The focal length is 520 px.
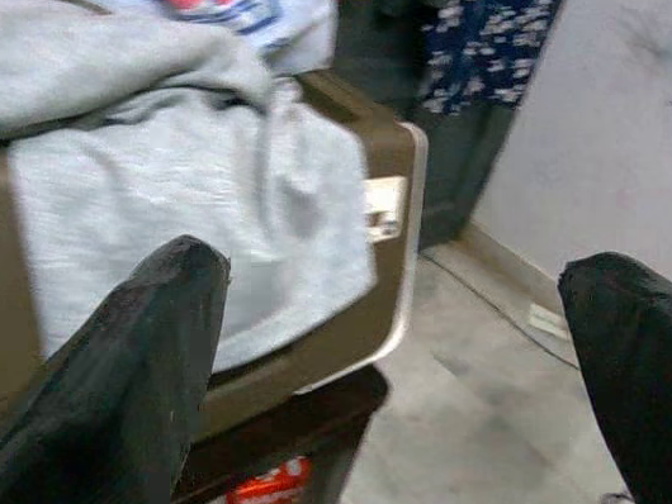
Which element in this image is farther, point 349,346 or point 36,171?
point 349,346

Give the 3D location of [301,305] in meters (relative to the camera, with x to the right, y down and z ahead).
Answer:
(-0.021, 0.033, 0.313)

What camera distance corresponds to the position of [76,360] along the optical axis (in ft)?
0.203

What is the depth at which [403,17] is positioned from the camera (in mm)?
974

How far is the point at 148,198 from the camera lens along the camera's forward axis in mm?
254

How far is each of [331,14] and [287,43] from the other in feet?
0.233

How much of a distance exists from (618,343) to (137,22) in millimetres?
300

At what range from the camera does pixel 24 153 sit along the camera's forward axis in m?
0.247

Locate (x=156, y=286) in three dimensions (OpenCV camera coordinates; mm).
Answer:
(-26, 5, 75)

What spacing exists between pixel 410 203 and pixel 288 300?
0.166 m

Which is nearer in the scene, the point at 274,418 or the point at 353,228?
the point at 353,228

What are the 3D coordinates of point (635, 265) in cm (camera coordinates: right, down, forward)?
(5.2, 0.2, 8.6)

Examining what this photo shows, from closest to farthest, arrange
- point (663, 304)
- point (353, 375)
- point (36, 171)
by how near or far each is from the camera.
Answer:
point (663, 304)
point (36, 171)
point (353, 375)

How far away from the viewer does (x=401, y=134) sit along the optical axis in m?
0.404

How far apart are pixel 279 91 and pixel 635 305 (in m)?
0.276

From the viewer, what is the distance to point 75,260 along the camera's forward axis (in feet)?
0.824

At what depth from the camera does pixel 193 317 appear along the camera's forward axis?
82 millimetres

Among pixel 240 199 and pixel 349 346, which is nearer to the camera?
pixel 240 199

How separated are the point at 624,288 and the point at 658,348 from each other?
12 mm

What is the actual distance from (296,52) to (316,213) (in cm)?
19.8

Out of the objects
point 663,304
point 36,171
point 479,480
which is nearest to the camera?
point 663,304

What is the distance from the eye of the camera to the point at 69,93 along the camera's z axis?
0.826 ft

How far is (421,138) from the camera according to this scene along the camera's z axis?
41.3 centimetres
